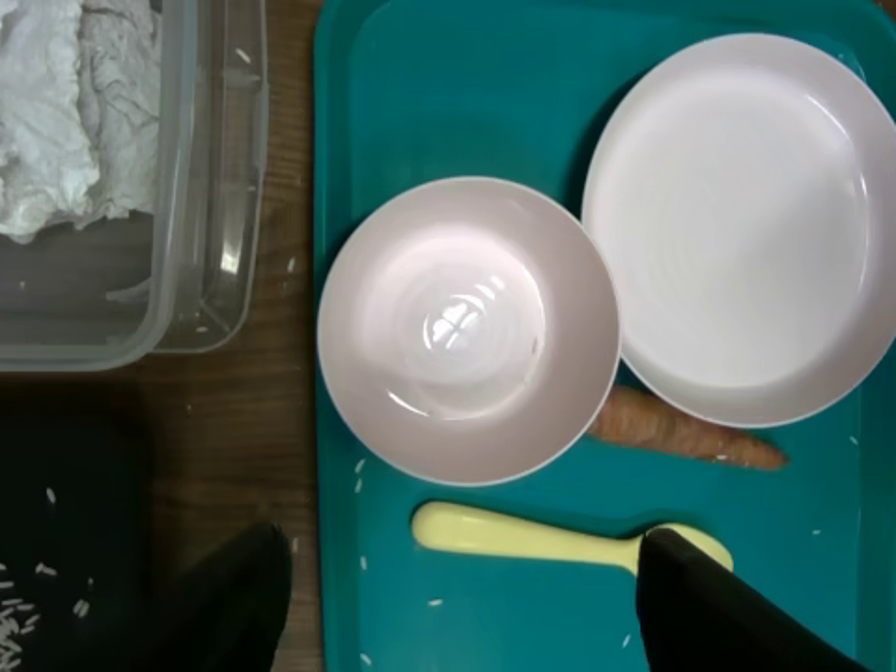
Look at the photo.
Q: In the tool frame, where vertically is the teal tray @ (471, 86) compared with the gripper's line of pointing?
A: Moving 5.3 centimeters up aligns it.
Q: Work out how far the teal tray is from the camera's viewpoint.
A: It's about 27.7 centimeters away.
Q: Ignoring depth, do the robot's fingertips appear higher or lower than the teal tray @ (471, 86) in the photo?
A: In the photo, the robot's fingertips appear lower than the teal tray @ (471, 86).
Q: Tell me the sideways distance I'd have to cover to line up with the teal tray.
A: Approximately 0.2 centimeters right.
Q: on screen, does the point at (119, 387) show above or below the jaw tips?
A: The point at (119, 387) appears above the jaw tips in the camera image.
